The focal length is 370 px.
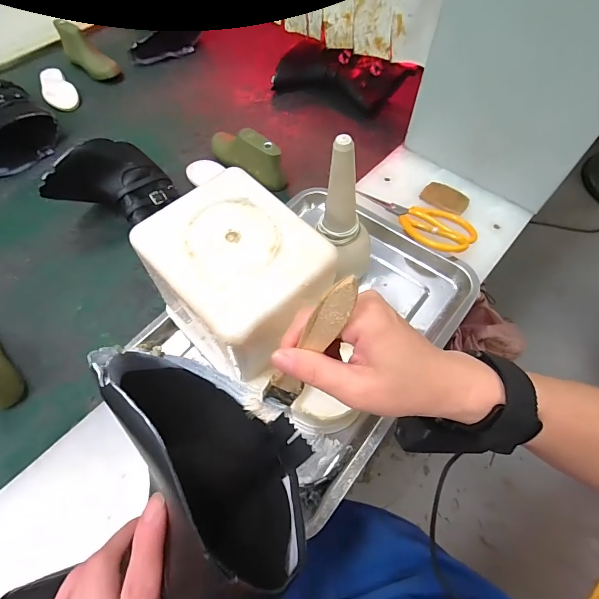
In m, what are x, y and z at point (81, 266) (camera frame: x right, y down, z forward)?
(-0.346, -0.053, 0.583)

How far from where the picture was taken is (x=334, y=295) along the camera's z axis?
18.5 cm

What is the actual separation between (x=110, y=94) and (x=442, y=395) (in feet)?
3.100

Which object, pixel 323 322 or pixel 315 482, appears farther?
pixel 315 482

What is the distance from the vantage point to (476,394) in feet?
0.706

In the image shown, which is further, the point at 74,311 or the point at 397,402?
the point at 74,311

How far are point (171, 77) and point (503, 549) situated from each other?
4.923ft

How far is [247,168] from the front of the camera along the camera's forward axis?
647mm

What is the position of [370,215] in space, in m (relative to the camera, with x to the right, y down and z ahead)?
(0.103, -0.121, 0.528)

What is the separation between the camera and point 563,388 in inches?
9.16

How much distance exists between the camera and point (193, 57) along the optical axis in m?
0.884

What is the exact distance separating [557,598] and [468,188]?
1.098 meters

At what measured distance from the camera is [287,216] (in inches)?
13.18

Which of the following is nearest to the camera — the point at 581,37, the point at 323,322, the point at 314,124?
the point at 323,322

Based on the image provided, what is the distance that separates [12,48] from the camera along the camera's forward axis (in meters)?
0.934

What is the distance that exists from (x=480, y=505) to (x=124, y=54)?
4.921 ft

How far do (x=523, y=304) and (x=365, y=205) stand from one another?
1359mm

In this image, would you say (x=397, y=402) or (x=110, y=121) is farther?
(x=110, y=121)

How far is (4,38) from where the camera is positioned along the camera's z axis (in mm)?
929

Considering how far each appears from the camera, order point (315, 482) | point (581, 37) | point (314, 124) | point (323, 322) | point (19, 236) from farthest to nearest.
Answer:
1. point (314, 124)
2. point (19, 236)
3. point (581, 37)
4. point (315, 482)
5. point (323, 322)

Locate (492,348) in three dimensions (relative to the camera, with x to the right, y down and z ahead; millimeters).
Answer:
(611, 154, 1159)

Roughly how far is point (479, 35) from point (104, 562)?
2.551ft

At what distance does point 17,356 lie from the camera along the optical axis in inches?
19.70
